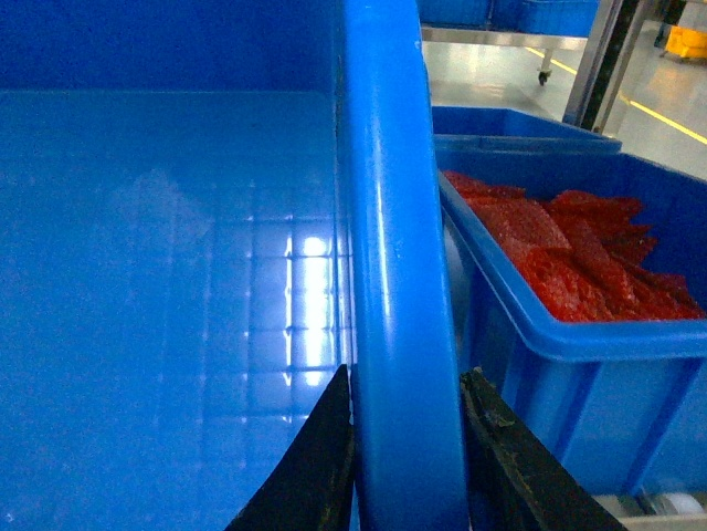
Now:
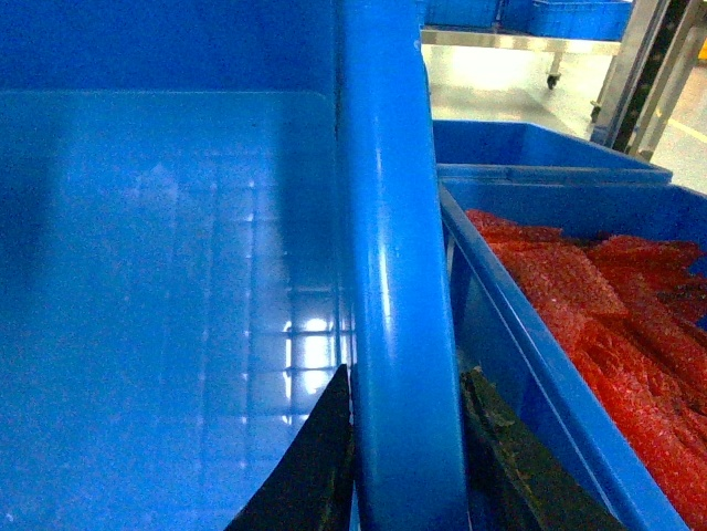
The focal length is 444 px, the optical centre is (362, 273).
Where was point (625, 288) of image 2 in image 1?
[573, 231]
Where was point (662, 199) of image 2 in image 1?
[612, 164]
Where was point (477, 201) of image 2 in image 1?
[454, 166]
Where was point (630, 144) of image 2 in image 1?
[596, 124]
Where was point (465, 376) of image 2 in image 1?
on the gripper
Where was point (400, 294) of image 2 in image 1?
moved
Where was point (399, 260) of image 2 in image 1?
moved
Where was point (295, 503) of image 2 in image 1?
on the gripper
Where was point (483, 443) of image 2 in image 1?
on the gripper
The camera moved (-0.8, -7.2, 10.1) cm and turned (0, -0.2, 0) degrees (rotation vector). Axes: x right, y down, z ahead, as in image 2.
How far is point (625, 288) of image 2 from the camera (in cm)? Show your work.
Same point in image 1: (573, 231)
Lens distortion: small
Corrected for the turn = (573, 231) rotated by (0, 0.2, 0) degrees = (575, 231)
Shift in y = 231 - 288 = -57 px
Pixels from centre = 231 - 273 = -42 px
Depth = (focal length * move down - pixels from centre * move ahead) / shift = (444 * (-7.2) - (-42) * 10.1) / (-57) = (-3196.8 - (-424.2)) / (-57) = -2772.6 / (-57) = 48.6 cm
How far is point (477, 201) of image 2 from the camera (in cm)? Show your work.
Same point in image 1: (454, 166)
Lens distortion: small
Corrected for the turn = (454, 166) rotated by (0, 0.2, 0) degrees = (456, 166)
Shift in y = 166 - 201 = -35 px
Pixels from centre = 166 - 273 = -107 px
Depth = (focal length * move down - pixels from centre * move ahead) / shift = (444 * (-7.2) - (-107) * 10.1) / (-35) = (-3196.8 - (-1080.7)) / (-35) = -2116.1 / (-35) = 60.5 cm
